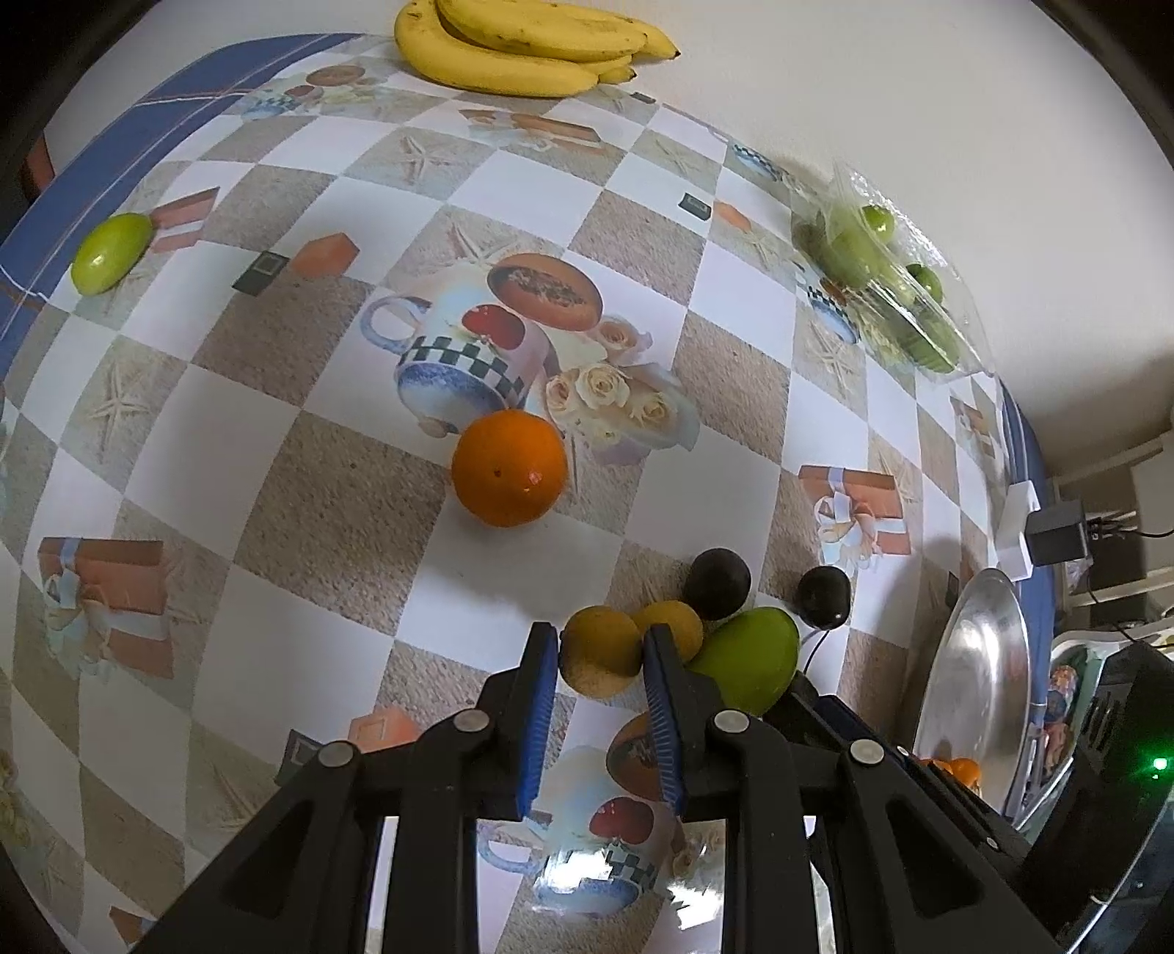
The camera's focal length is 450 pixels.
From the camera, how far is the small orange at (507, 459)? -> about 131 millimeters
From the camera, how far is the yellow-brown round fruit at (690, 634)? -> about 149 millimeters
From the camera, how far is the green mango at (752, 654)? -> about 146 millimeters
What gripper opening do I need for the small orange at (507, 459)? -> about 36 millimeters
How far off is the green mango at (752, 654) from the small orange at (507, 459)? -> about 105 millimeters
